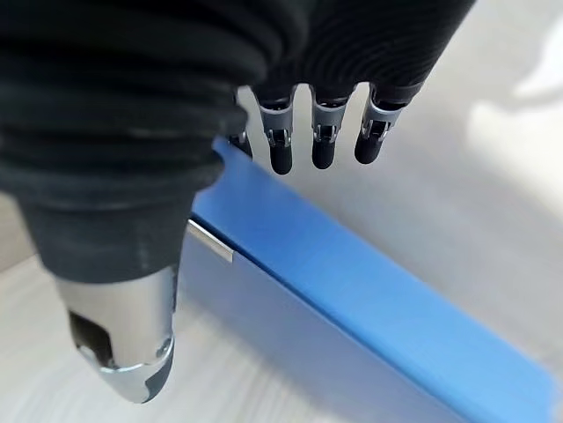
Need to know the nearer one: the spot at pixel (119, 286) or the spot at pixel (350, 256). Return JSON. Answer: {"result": "spot at pixel (119, 286)"}
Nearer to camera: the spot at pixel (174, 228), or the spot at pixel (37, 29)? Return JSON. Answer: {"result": "spot at pixel (37, 29)"}
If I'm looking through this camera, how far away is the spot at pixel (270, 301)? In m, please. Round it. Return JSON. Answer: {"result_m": 0.14}
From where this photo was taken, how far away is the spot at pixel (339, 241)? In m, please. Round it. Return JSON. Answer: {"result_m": 0.12}
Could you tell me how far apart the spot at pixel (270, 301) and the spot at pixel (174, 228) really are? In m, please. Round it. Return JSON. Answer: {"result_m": 0.09}
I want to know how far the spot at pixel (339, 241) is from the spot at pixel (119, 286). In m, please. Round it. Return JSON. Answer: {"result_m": 0.09}
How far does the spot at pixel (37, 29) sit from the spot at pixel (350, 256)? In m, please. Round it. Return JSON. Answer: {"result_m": 0.11}
